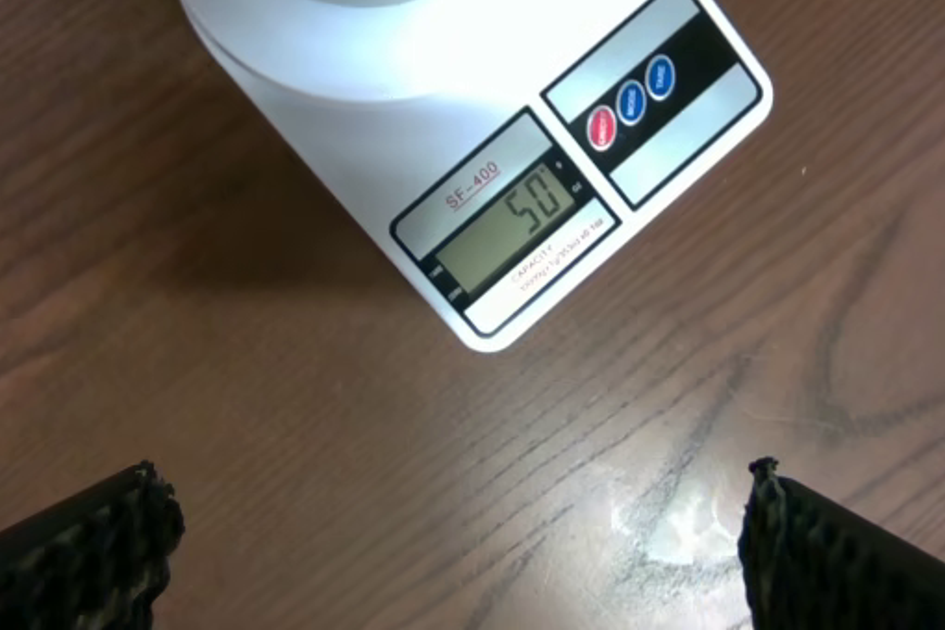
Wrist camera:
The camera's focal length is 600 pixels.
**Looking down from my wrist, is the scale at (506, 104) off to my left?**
no

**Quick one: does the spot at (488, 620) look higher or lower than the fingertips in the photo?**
The spot at (488, 620) is lower in the photo.

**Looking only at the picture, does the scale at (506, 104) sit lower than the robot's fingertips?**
No.

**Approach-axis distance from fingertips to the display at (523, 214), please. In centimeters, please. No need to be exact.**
Roughly 14 cm ahead of the tips.

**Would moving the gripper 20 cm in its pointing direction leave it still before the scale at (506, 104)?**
no

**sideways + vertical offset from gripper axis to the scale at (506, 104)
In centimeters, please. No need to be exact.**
Move the gripper 2 cm to the right and 4 cm up.

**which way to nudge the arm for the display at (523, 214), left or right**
Right, I think.

